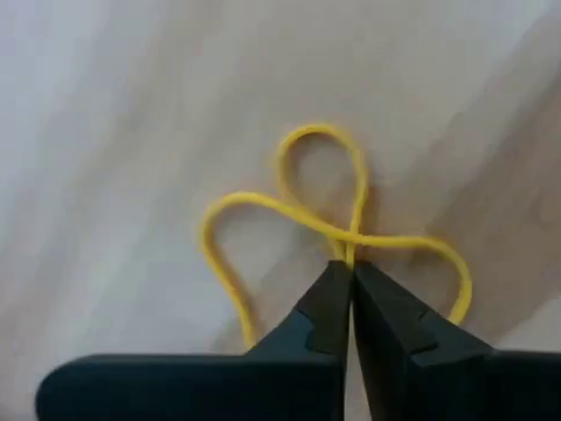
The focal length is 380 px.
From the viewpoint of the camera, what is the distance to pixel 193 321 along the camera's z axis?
0.417 ft

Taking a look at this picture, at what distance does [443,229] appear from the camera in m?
0.101

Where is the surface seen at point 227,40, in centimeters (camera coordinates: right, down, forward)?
(-1.3, -4.3, 9.7)

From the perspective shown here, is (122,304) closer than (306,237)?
No

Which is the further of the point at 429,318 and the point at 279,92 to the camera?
the point at 279,92

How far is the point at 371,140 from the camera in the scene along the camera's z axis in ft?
0.321

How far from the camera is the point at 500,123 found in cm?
9.0

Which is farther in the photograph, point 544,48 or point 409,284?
point 409,284

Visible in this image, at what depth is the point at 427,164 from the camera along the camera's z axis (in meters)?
0.097

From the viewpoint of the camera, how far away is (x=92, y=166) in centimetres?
11.6

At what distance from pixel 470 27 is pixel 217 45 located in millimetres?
62

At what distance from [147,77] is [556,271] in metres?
0.125

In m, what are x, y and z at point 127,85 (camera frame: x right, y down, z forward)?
(-0.041, -0.033, 0.106)

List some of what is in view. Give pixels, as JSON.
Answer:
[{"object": "yellow rubber band", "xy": [316, 216]}]

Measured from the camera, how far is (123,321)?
13.3 centimetres

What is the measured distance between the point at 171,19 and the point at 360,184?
2.52 inches

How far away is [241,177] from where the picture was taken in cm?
10.8

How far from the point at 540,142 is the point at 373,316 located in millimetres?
62
